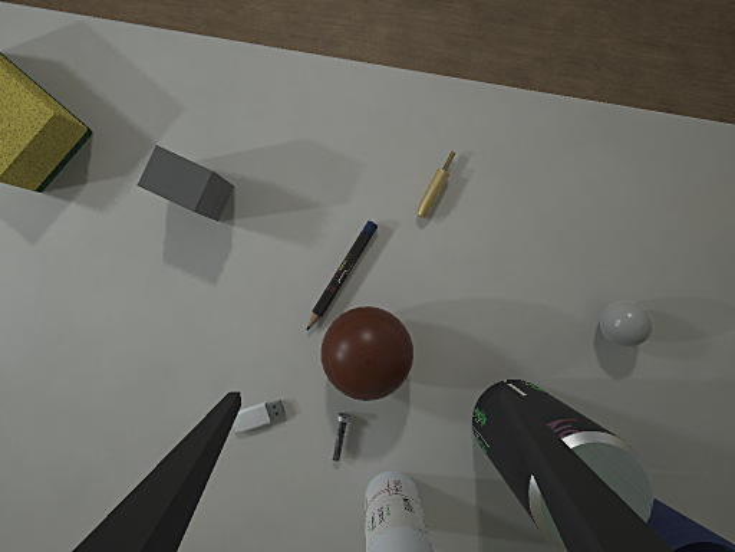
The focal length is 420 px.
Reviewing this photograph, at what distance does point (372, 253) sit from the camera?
1.105 ft

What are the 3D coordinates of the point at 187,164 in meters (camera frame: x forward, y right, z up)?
(0.287, -0.124, 0.076)

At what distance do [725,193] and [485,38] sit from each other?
0.977 metres

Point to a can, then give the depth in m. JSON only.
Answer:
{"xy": [576, 433], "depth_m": 0.220}

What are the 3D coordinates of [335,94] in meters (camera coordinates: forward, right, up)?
(0.337, -0.026, 0.146)

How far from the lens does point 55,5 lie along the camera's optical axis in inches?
43.93

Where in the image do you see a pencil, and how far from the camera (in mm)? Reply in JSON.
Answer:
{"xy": [342, 273], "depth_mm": 328}

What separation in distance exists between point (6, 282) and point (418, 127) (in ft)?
1.151

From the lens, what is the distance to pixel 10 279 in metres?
0.333

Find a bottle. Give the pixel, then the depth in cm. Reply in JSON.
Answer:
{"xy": [395, 515], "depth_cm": 27.4}

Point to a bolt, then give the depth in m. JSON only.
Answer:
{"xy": [340, 434], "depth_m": 0.328}

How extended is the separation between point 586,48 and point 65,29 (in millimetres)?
1230

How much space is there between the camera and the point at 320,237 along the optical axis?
33.6 cm

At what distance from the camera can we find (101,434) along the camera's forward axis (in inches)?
13.12

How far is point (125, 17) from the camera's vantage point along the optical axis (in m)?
1.118

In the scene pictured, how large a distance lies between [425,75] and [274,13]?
99.8cm

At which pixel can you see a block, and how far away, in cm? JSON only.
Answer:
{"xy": [185, 183], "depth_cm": 28.7}

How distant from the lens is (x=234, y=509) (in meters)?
0.335

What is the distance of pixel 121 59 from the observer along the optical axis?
335 mm

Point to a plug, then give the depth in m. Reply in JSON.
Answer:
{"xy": [257, 416], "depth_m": 0.328}
